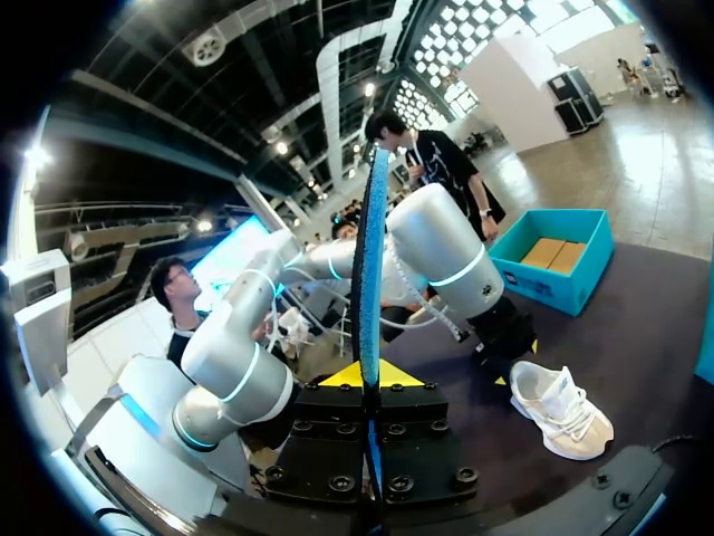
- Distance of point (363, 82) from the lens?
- roughly 4.79 meters
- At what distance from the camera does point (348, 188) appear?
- roughly 6.94 meters
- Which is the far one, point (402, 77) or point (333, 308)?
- point (402, 77)
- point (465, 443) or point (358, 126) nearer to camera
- point (465, 443)
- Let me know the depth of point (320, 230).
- roughly 7.01 meters
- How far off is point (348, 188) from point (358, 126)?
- roughly 2.24 meters
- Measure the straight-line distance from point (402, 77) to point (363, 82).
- roughly 1.34 meters
